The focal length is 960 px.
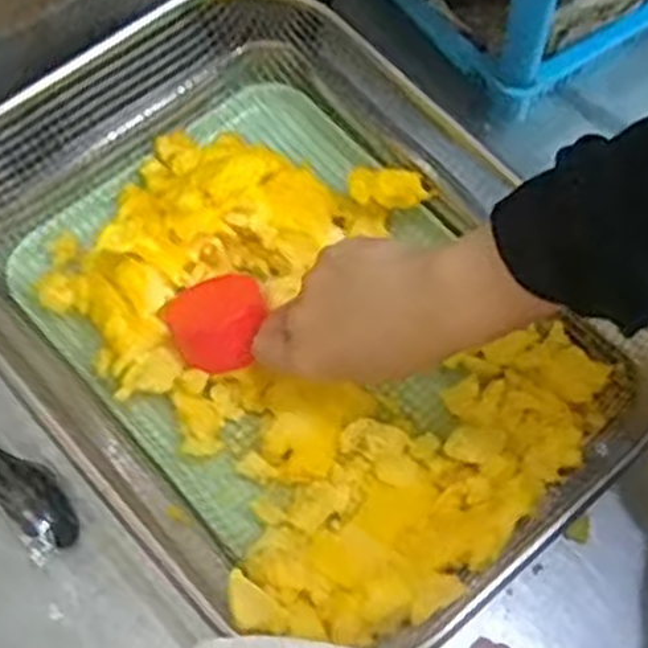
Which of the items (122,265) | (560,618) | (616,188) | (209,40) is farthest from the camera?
(209,40)

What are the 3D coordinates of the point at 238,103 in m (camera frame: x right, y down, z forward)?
(-0.052, -0.136, 0.614)

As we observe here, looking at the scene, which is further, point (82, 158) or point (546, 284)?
point (82, 158)

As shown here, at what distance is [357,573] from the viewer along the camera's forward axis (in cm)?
47.1

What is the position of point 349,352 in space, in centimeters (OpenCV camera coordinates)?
(1.2, 1.4, 46.2)

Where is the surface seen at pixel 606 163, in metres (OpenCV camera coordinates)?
(0.113, -0.064, 0.385)

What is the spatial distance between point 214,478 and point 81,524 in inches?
2.97

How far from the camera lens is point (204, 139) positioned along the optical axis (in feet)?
1.999

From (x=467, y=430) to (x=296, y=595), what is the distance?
0.132 m

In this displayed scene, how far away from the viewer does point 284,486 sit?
51.4 centimetres

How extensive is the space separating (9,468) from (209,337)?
0.411ft

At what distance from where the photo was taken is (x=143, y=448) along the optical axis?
520mm

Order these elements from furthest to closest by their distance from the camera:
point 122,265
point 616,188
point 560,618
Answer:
point 122,265 → point 560,618 → point 616,188

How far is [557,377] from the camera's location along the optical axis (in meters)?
0.522

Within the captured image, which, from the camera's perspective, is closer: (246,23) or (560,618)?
(560,618)

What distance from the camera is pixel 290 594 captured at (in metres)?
0.451

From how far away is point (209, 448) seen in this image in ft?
1.723

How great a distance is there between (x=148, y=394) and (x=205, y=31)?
21.9 cm

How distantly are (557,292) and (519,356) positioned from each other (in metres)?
0.141

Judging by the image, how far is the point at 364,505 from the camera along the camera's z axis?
1.640 ft

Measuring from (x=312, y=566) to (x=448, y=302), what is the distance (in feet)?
0.490

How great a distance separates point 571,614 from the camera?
0.491 metres

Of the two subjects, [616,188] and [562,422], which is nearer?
[616,188]
